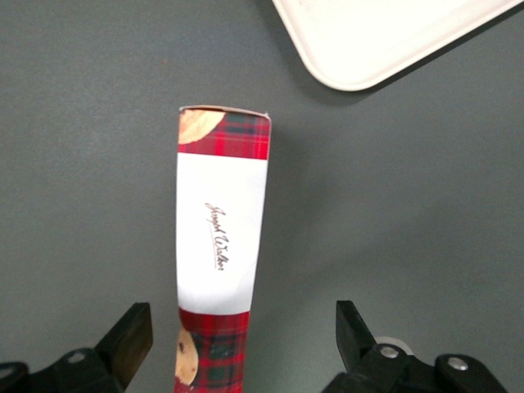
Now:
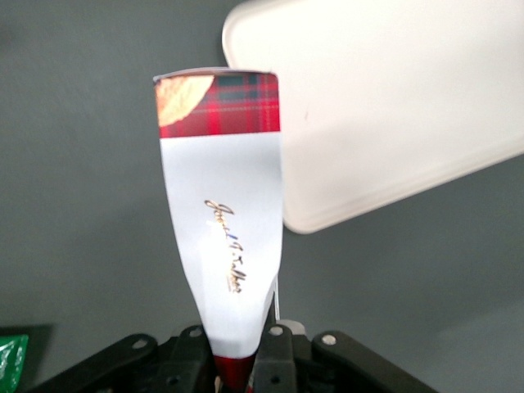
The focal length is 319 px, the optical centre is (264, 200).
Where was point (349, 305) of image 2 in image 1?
[456, 251]
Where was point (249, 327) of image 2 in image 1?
moved
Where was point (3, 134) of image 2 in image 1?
out of view
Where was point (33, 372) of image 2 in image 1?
out of view
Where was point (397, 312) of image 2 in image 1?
out of view
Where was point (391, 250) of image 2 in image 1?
out of view
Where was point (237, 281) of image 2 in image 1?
moved
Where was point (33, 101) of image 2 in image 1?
out of view
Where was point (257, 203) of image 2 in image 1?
moved
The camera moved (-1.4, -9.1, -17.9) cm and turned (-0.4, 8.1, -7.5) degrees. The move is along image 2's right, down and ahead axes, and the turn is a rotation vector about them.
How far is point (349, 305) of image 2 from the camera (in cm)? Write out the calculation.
Match in image 1: (456, 251)
Lens distortion: small
Without the rotation = (456, 251) rotated by (0.4, -8.1, 7.5) degrees = (392, 265)
Disparity in x = 392 - 349 = 43 px
Pixels from centre = 392 - 264 = 128 px
Depth = (focal length * move right - pixels from centre * move ahead) / disparity = (319 * (-1.4) - 128 * (-17.9)) / 43 = (-446.6 - (-2291.2)) / 43 = 1844.6 / 43 = 42.9 cm
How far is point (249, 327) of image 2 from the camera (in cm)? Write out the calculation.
Match in image 1: it moved, so can't triangulate
Estimated depth ~ 10.8 cm
